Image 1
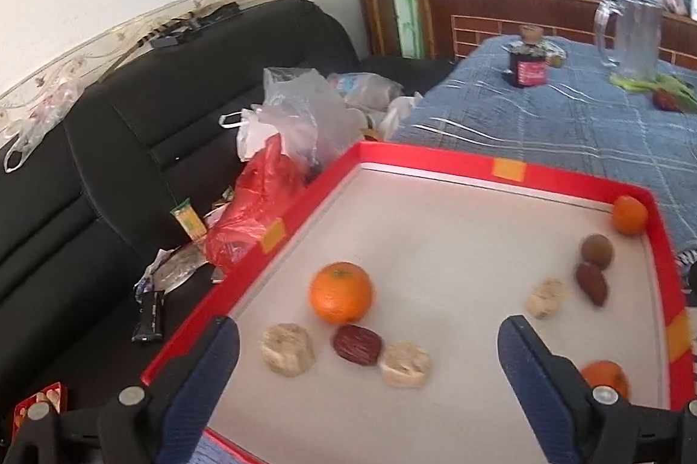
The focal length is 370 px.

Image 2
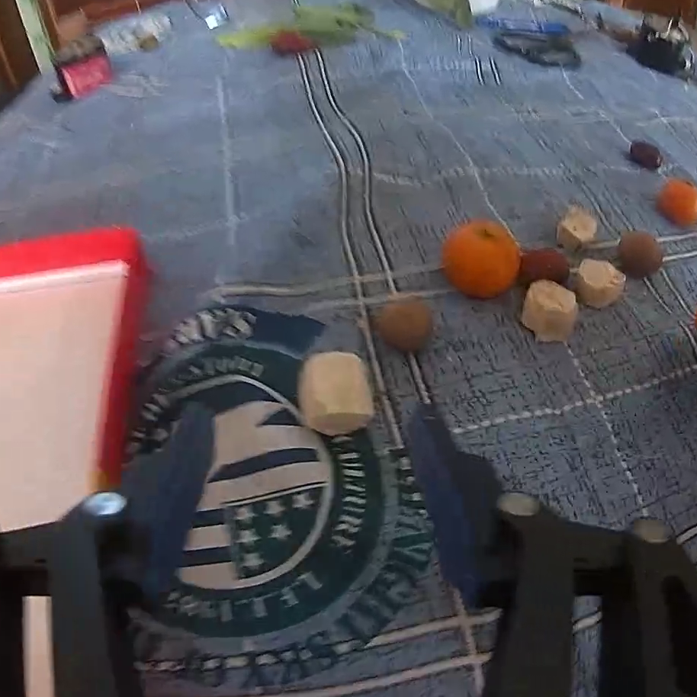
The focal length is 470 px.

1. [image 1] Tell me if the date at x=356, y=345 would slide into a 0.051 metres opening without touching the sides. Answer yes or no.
yes
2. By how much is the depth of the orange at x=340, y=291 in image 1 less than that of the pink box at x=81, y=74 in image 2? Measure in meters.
0.200 metres
